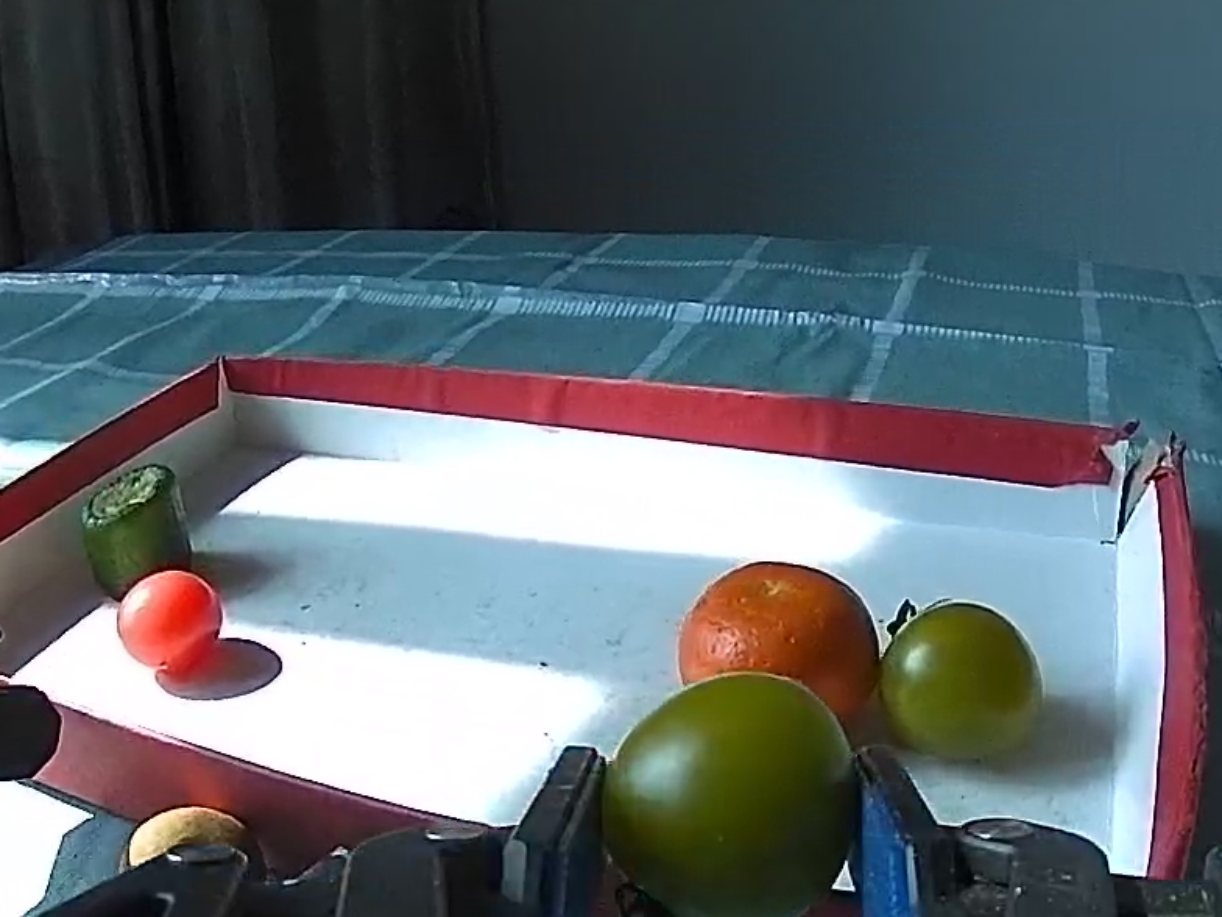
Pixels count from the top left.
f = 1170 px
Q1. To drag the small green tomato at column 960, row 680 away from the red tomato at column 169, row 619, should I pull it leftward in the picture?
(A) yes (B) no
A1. B

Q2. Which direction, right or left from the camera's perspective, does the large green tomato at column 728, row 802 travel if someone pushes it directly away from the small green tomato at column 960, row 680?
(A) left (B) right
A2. A

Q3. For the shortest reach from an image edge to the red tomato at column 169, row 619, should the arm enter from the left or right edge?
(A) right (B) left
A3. B

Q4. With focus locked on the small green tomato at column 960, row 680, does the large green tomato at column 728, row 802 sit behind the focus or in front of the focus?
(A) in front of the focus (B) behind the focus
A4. A

